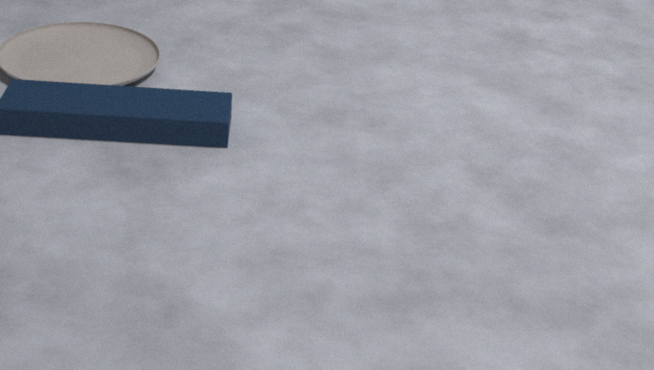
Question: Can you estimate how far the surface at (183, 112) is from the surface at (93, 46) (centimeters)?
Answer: 20.5 cm

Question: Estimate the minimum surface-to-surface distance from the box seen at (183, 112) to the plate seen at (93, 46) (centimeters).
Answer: 1.7 cm

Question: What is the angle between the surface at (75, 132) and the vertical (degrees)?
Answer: 0 degrees

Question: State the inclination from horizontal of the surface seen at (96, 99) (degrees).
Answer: 0 degrees

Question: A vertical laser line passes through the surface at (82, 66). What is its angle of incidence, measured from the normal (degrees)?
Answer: 0 degrees

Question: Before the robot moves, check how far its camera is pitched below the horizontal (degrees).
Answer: 32 degrees

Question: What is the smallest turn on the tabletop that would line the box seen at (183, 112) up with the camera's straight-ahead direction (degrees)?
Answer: 85 degrees

